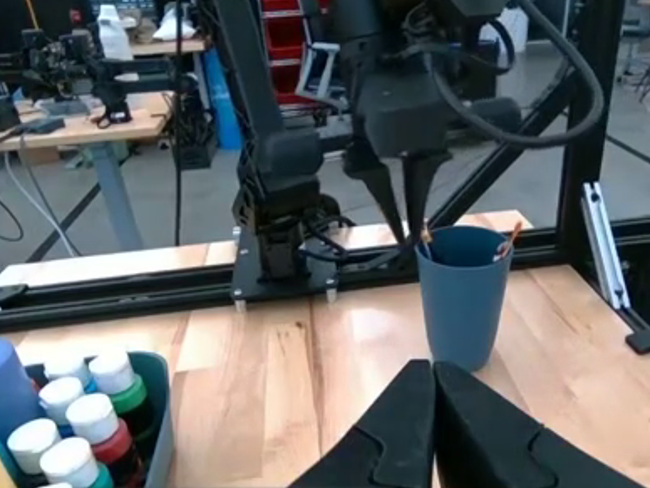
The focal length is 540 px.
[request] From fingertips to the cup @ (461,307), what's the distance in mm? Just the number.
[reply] 369
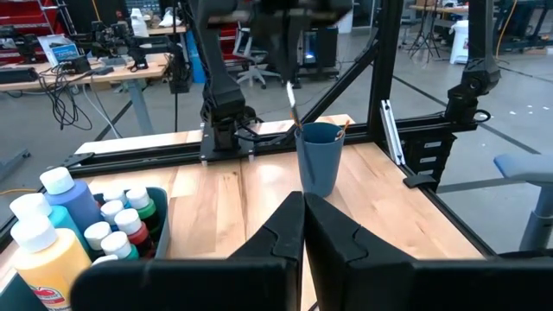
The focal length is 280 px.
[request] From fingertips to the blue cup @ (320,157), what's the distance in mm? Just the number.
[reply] 360
